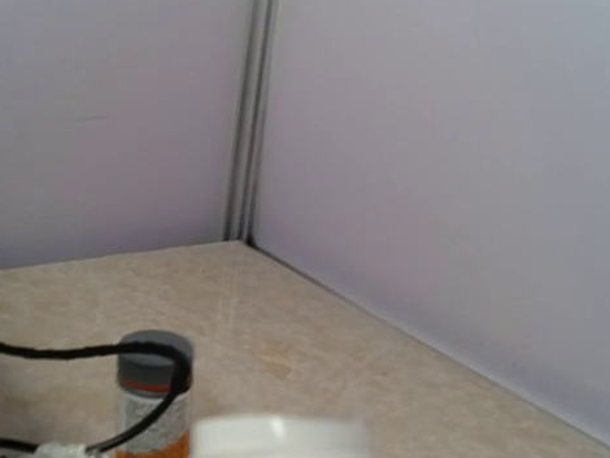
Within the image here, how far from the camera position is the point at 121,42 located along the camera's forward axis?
2.702 feet

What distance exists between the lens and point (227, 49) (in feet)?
3.09

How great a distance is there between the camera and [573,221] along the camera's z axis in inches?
25.27

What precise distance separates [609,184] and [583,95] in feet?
0.30

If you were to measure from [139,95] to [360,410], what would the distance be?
20.49 inches

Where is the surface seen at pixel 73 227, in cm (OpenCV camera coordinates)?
(-31.2, -0.3, 86.3)

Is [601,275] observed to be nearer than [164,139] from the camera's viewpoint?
Yes

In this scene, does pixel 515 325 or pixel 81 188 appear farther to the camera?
pixel 81 188

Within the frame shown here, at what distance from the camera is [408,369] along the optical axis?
0.69 meters

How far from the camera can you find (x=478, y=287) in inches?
28.95

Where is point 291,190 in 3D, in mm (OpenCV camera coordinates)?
(-20, -57, 965)

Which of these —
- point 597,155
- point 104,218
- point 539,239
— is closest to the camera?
point 597,155

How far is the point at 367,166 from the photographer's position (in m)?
0.84

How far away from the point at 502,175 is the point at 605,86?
147mm

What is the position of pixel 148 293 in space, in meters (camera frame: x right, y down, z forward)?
(-0.184, 0.076, 0.763)

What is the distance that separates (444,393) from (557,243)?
0.630 ft

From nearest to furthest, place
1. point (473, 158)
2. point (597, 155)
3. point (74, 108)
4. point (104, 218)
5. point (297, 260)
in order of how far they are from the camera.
1. point (597, 155)
2. point (473, 158)
3. point (74, 108)
4. point (104, 218)
5. point (297, 260)

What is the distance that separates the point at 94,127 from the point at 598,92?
0.60 m

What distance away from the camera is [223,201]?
1032mm

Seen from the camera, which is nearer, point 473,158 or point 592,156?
point 592,156

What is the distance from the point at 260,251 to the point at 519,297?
1.504 feet

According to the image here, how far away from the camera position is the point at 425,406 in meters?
0.62

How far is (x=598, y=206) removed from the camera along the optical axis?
0.62 meters
